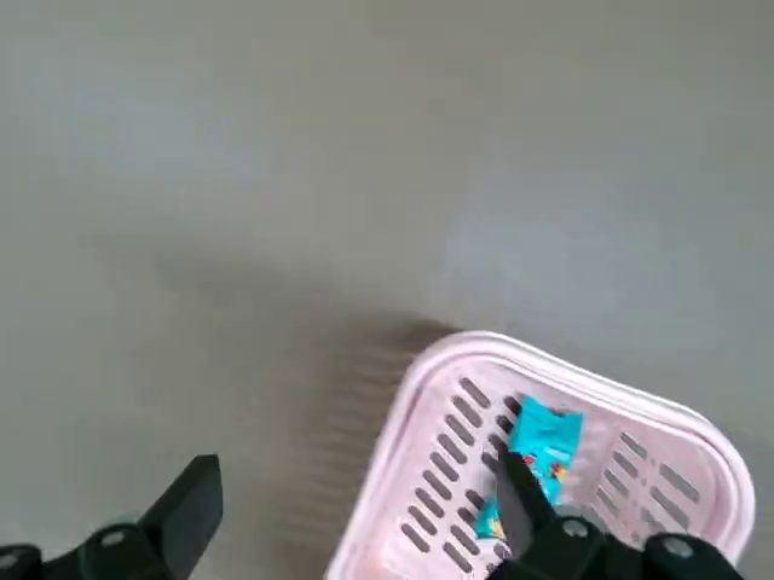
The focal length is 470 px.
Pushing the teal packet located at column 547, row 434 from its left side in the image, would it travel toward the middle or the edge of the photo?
the edge

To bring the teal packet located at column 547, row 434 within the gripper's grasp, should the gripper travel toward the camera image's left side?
no

